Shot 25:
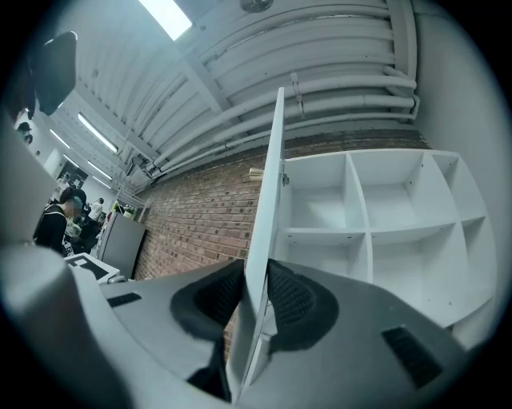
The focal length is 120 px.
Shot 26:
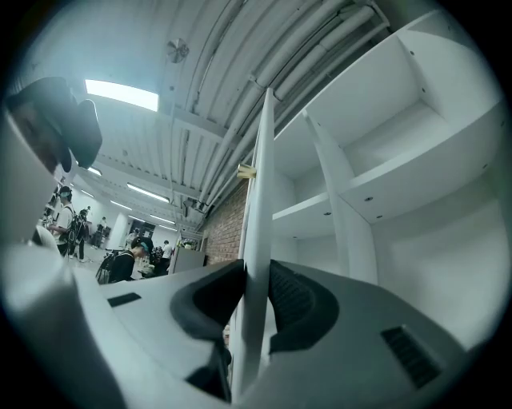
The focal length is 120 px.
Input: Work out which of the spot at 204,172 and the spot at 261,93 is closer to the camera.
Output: the spot at 261,93
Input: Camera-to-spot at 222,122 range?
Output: 50.0 inches
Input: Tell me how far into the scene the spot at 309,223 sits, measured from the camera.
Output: 10.9 inches
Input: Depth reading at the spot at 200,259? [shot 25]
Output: 32.4 inches
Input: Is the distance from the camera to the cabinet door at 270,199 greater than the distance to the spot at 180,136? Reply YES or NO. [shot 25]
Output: NO
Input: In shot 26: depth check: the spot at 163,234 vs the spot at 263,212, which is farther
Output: the spot at 163,234
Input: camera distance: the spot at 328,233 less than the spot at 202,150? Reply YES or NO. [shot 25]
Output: YES
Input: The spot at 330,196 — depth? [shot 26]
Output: 6.1 inches
